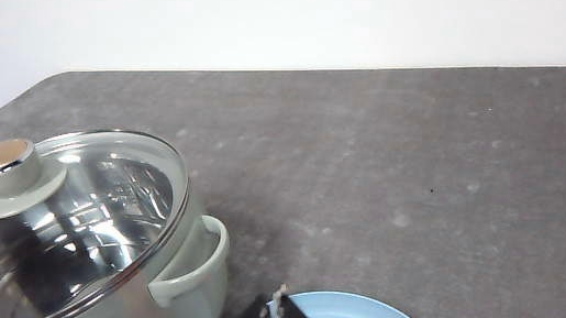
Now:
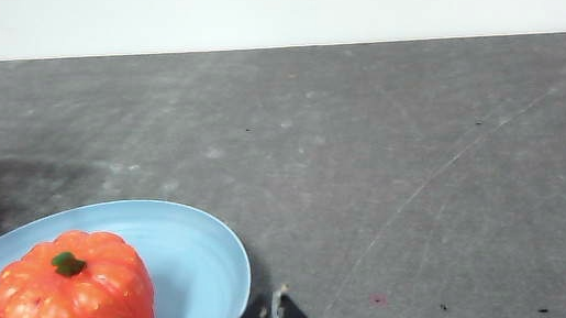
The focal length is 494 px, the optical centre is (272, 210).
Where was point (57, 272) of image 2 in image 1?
out of view
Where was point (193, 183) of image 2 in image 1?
[386, 259]
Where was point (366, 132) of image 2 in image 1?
[564, 209]
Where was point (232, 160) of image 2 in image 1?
[421, 232]
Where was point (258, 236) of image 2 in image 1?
out of view
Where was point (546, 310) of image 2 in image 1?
out of view
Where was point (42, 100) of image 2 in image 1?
[228, 130]
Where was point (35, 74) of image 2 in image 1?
[215, 93]
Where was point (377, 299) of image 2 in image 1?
out of view
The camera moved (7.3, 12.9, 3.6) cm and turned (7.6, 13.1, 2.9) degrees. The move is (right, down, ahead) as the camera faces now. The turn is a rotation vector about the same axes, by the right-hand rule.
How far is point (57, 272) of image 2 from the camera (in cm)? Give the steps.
In image 1: out of view, so can't triangulate
Estimated depth ≈ 25.0 cm
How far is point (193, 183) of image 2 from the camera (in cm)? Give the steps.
In image 1: (386, 259)
Lens distortion: small
Without the rotation = (386, 259) rotated by (-7.6, -13.1, -2.9) degrees = (276, 321)
Parallax in y = 321 - 183 = 138 px
Pixels from centre = 321 - 210 = 111 px
Depth = (focal length * move down - pixels from centre * move ahead) / parallax = (494 * 12.9 - 111 * 3.6) / 138 = (6372.6 - 399.6) / 138 = 5973 / 138 = 43.3 cm
